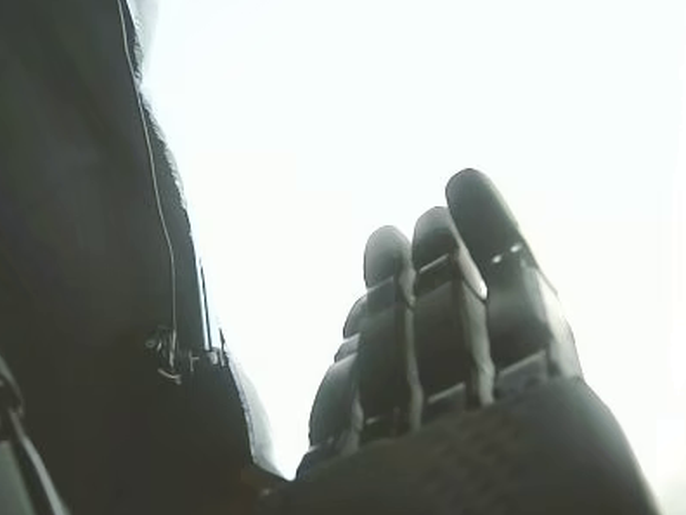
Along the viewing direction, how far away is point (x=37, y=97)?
42.0 cm
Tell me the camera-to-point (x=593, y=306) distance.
31.4 cm
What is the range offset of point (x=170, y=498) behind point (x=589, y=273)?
25.7 cm
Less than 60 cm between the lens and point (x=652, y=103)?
yes
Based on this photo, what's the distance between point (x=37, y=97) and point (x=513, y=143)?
35.8 cm
